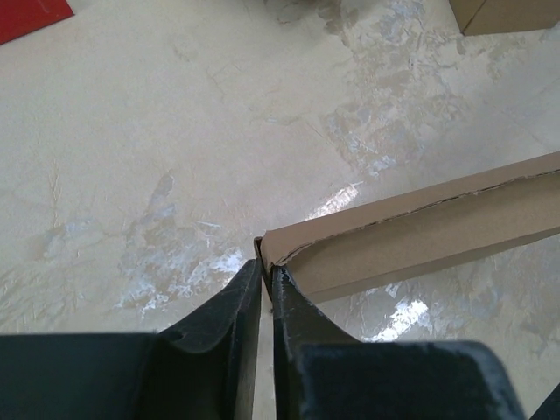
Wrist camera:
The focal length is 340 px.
Could you figure out which of the spot at (524,206) and the spot at (78,150) is farther away?
The spot at (78,150).

Would you say the spot at (38,232) sits under 20 centimeters away from the camera? (yes/no)
No.

Estimate depth: the spot at (297,32). Roughly is fine.
35 centimeters.

I need to know: is the spot at (156,361) nearer the camera than the spot at (522,97) is? (yes/no)
Yes.

